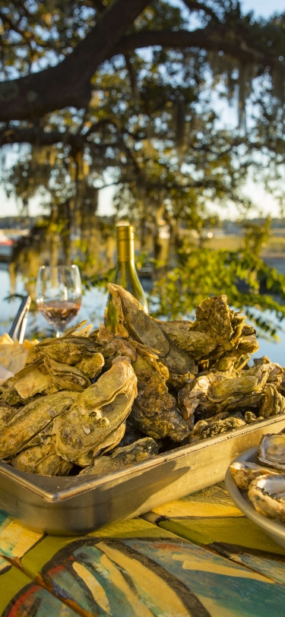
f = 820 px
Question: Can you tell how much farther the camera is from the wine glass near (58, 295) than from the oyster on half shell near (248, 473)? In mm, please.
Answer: 718

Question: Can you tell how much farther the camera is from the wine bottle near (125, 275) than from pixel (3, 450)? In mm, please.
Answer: 528

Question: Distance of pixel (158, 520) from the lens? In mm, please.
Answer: 923

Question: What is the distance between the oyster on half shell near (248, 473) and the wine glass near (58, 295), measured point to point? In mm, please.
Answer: 796

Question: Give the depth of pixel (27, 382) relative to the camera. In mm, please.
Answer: 989

